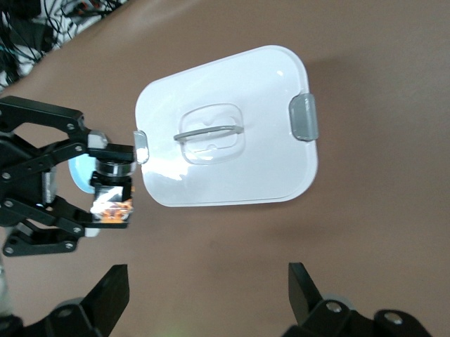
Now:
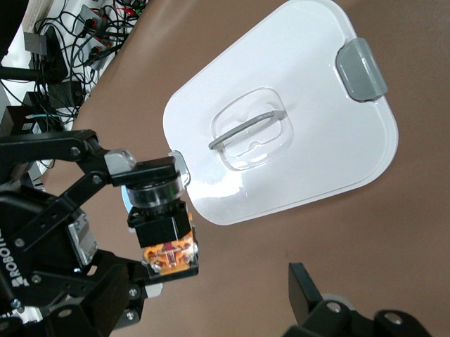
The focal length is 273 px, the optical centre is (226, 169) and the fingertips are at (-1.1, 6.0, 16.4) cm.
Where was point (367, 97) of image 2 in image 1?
[303, 138]
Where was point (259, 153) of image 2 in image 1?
[213, 154]
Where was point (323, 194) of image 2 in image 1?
[252, 200]
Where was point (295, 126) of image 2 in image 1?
[247, 142]
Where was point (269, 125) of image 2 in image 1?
[228, 135]
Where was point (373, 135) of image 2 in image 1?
[299, 166]
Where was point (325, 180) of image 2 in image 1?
[256, 190]
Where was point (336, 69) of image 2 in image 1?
[288, 110]
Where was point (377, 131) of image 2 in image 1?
[302, 164]
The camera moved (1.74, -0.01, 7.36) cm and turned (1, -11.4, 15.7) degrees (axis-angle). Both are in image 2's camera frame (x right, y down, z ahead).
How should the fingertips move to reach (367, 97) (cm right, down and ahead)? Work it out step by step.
In image 1: (303, 138)
Lens distortion: small
Corrected for the turn = (303, 138) rotated by (-1, 11.4, -15.7) degrees = (353, 112)
Disparity in y = 112 − 97 = 15 px
Pixels from centre = 112 − 169 = -57 px
Depth = (focal length × move down − pixels from centre × move ahead) ÷ disparity = (273 × (-0.01) − (-57) × 7.36) ÷ 15 = (-2.73 − (-419.52)) ÷ 15 = 416.79 ÷ 15 = 27.8 cm
Right of the camera ≈ 14.5 cm
Down from the camera ≈ -7.5 cm
Offset = (right, down, depth) − fingertips = (14.5, -7.5, 27.8) − (-1.1, 6.0, 16.4) = (15.6, -13.5, 11.4) cm
Between the fingers? no
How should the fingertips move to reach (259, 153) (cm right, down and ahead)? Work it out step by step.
In image 1: (213, 154)
Lens distortion: small
Corrected for the turn = (213, 154) rotated by (-1, 11.4, -15.7) degrees = (264, 155)
Disparity in x = 264 − 259 = 5 px, too small to triangulate
Depth by eye ≈ 38.3 cm
Right of the camera = (x − centre x) × depth ÷ focal length = (259 − 226) × 38.3 ÷ 273 = 4.6 cm
Down from the camera = (y − centre y) × depth ÷ focal length = (153 − 169) × 38.3 ÷ 273 = -2.2 cm
Offset = (right, down, depth) − fingertips = (4.6, -2.2, 38.3) − (-1.1, 6.0, 16.4) = (5.7, -8.2, 21.9) cm
Between the fingers? no
